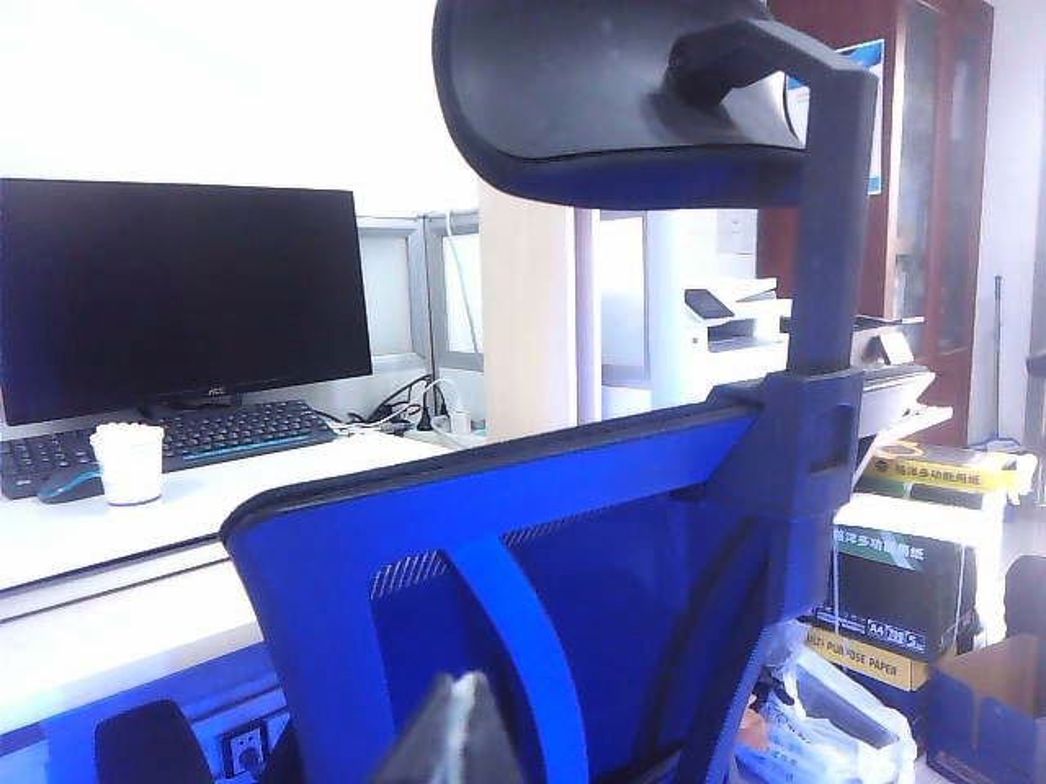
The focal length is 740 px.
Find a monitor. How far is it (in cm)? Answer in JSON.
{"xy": [180, 288], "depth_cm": 112.8}
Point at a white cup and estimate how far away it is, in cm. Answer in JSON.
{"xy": [126, 463], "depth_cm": 85.4}
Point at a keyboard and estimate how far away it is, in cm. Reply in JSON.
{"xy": [213, 433], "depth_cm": 109.2}
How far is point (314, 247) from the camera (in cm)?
124.0
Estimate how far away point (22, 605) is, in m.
0.71
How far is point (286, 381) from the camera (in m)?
1.24
